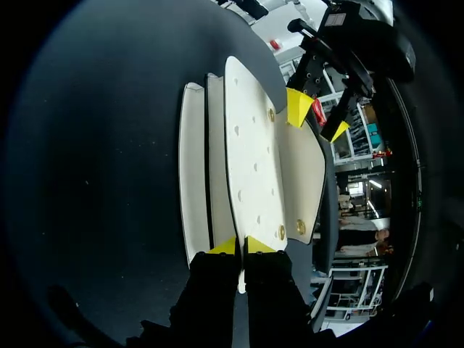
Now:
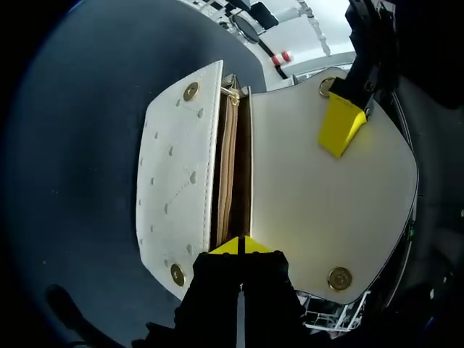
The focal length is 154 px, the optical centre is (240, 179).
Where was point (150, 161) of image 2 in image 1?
[250, 122]
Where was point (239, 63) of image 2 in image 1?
[258, 49]
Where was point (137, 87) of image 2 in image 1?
[187, 57]
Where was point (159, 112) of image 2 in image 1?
[246, 74]
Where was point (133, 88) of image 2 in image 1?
[184, 58]
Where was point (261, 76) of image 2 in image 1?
[275, 61]
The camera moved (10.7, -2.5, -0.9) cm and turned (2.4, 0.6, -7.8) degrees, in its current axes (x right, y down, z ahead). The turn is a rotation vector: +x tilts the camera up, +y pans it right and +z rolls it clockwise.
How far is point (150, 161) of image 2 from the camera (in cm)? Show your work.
Same point in image 1: (250, 122)
Lens distortion: too large to triangulate
Depth by eye ≈ 13.9 cm
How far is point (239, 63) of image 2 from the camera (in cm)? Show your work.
Same point in image 1: (258, 49)
Lens distortion: too large to triangulate
Depth by eye ≈ 37.1 cm
